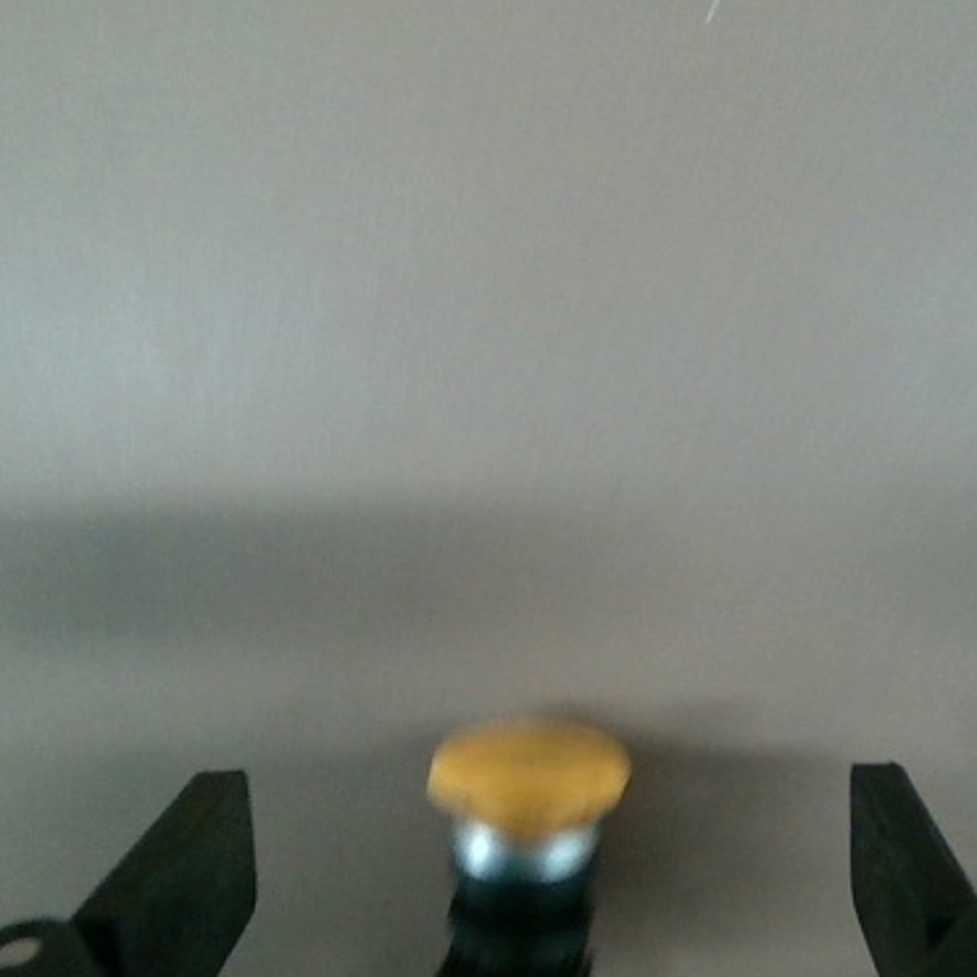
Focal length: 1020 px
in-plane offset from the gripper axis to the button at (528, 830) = 0.006m left, 0.023m down.
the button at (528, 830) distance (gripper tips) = 0.035m.
